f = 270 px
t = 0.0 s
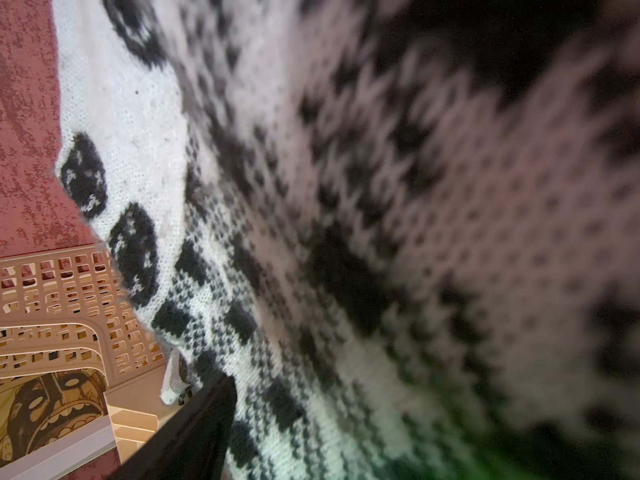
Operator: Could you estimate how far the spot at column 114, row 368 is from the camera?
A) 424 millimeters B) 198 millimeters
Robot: A
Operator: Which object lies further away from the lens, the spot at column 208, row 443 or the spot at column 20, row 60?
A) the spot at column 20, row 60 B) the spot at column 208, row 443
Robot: A
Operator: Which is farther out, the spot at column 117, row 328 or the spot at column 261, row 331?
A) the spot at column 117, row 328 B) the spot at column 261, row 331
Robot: A
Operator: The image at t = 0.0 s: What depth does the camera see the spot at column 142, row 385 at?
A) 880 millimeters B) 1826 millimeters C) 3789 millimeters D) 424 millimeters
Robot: D
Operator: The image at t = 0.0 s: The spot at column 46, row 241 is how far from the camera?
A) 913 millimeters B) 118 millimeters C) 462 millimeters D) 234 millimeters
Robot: C
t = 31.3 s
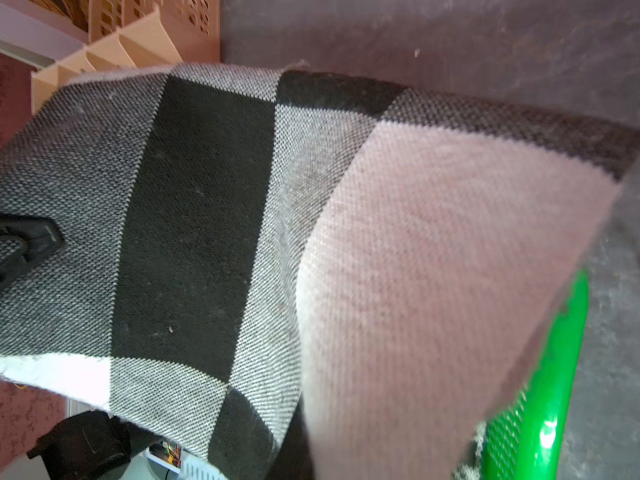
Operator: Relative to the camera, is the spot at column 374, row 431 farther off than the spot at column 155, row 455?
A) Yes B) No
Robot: B
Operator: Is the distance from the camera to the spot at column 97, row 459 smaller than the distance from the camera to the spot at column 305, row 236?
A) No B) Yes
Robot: A
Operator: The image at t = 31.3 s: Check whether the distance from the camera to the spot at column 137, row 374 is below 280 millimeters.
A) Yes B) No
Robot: A
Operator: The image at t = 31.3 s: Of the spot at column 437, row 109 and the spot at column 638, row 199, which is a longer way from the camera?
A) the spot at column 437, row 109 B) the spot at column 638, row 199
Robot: B
